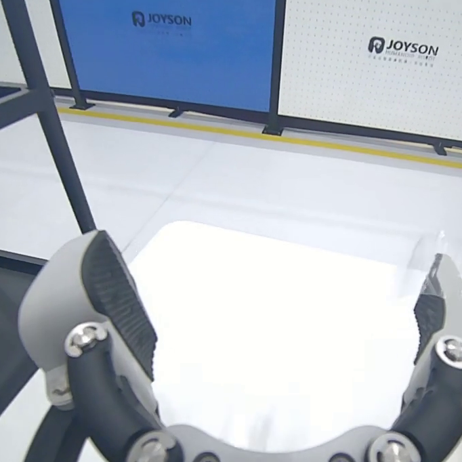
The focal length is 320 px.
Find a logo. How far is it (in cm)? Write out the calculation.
Location: (397, 51)
Edge pixels: (367, 46), (436, 56)
Apparent span = sqrt((436 - 367)^2 + (56 - 46)^2) = 70 px
Real span ≈ 41.3 cm
Distance from the camera = focal length * real span / apparent span = 320 * 41.3 / 70 = 188.8 cm
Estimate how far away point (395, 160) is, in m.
2.11
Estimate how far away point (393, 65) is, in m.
1.96
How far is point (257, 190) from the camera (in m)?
1.70
